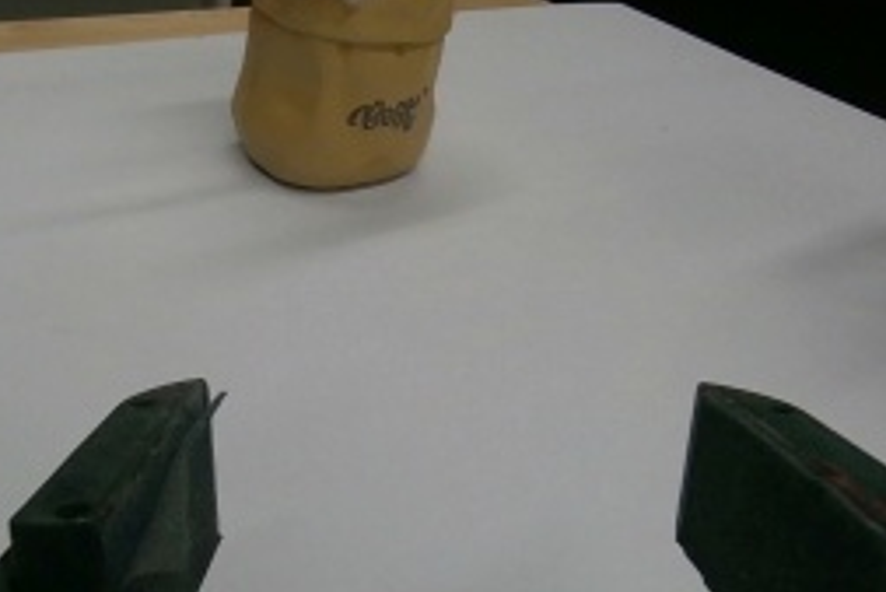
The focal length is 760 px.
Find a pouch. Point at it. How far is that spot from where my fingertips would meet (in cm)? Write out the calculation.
Where the fingertips would meet: pixel (440, 450), depth ≈ 11.4 cm
Pouch: pixel (341, 82), depth ≈ 28.4 cm
Forward = object depth − fingertip depth = 28.4 − 11.4 = 17.0 cm
Right of the fingertips ≈ -2.2 cm
Down from the fingertips ≈ -12.7 cm
Total distance = √(forward² + right² + down²) = √(17.0² + (-2.2)² + (-12.7)²) = 21.3 cm
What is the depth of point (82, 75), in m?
0.366
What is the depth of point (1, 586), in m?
0.067
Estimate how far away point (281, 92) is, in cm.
29.2
